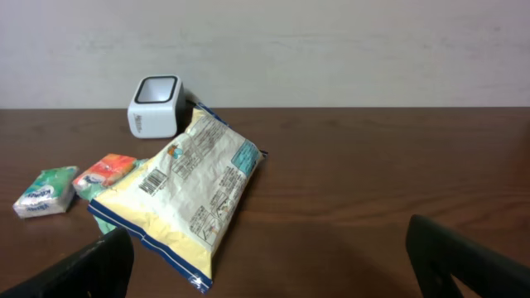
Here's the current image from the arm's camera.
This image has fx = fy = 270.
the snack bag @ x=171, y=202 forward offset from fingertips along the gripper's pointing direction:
0.139 metres
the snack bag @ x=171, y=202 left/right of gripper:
left
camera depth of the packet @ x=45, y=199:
0.327 metres
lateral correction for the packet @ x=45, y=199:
left
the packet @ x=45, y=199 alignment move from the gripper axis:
0.269 metres to the left and 0.123 metres down
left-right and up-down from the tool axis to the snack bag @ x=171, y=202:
0.088 metres to the left and 0.083 metres down
